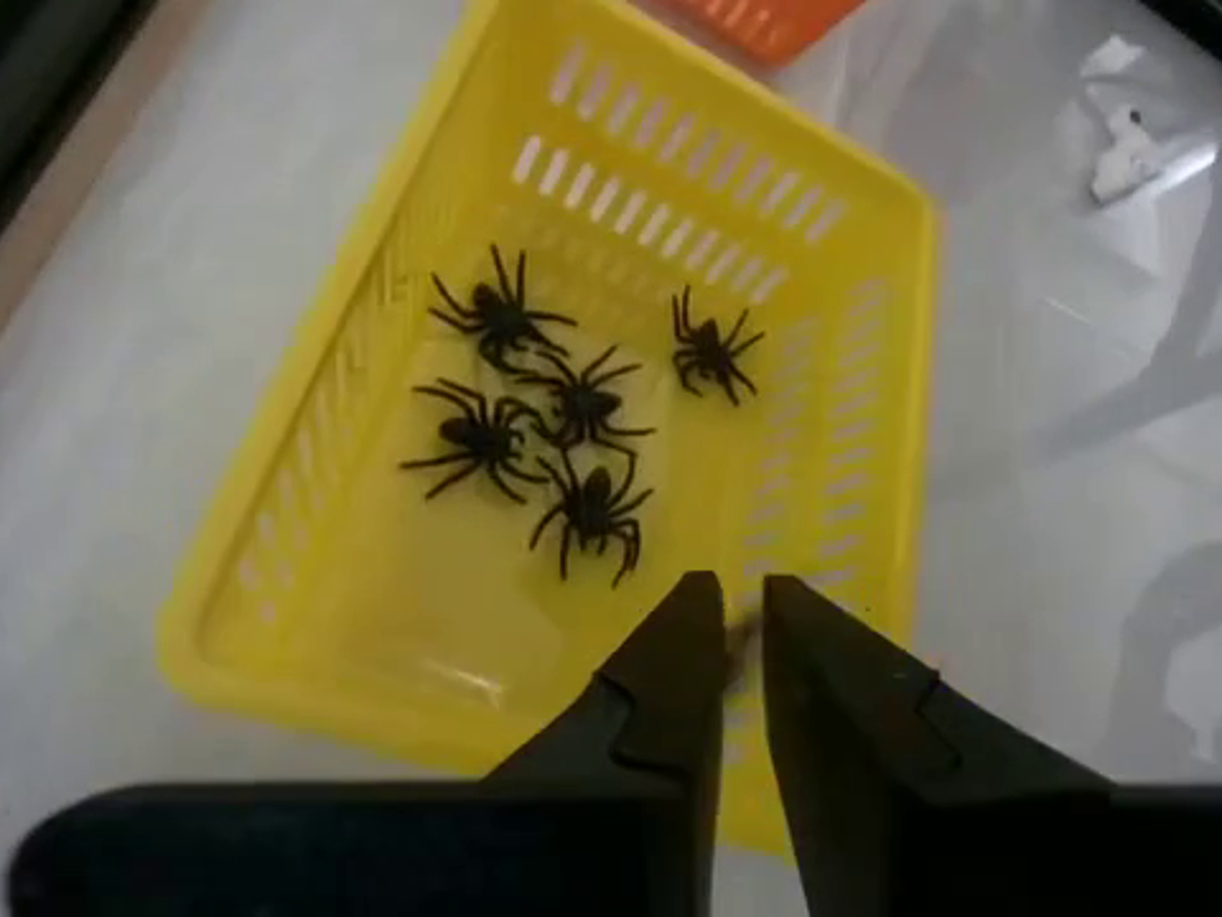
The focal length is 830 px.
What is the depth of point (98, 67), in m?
0.171
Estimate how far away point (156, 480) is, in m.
0.154
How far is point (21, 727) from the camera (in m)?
0.133
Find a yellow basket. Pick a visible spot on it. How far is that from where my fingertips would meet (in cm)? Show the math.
Where the fingertips would meet: at (746, 609), depth ≈ 11.0 cm
Yellow basket: at (688, 128), depth ≈ 18.8 cm
Ahead = object depth − fingertip depth = 18.8 − 11.0 = 7.8 cm
Right of the fingertips ≈ -0.6 cm
Down from the fingertips ≈ -9.6 cm
Total distance = √(ahead² + right² + down²) = √(7.8² + (-0.6)² + (-9.6)²) = 12.4 cm
